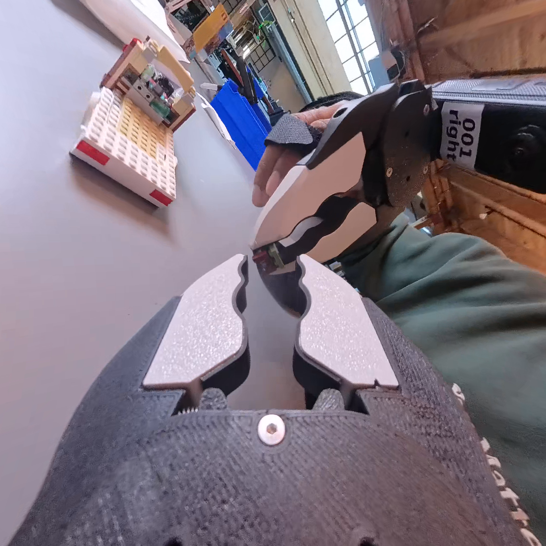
<question>Quick check: how far is the green sleeve at pixel (443, 295) from the part-built Lego model at pixel (133, 133)? A rough figure will do.</question>
<answer>I get 382 mm.</answer>
<question>For this image, is the camera closer to the part-built Lego model at pixel (133, 133) or not, when compared with pixel (47, 153)?</question>
<answer>no</answer>
<question>I'd like the distance from the camera to the green sleeve at pixel (443, 295). A rough figure will do.</question>
<answer>Depth: 298 mm.</answer>
<question>how much further is pixel (273, 25) than pixel (386, 199) from the cam
A rough figure will do.</question>
<answer>Something like 4743 mm.</answer>
<question>Looking at this photo, what's the depth of pixel (479, 185)? A rough figure will do.</question>
<answer>I'd estimate 4031 mm.</answer>
